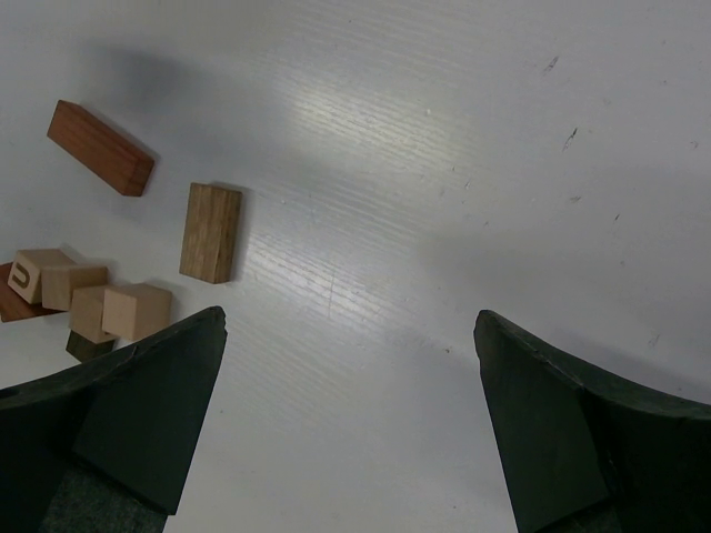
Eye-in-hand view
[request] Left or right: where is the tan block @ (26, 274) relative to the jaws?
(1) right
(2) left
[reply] 2
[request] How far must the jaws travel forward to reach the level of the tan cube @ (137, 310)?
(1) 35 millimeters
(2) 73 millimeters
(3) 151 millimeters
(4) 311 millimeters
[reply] 2
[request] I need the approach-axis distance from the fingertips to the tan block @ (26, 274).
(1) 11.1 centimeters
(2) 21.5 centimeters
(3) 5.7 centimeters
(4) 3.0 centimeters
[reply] 1
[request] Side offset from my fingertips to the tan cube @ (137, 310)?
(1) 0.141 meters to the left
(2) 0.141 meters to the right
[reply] 1
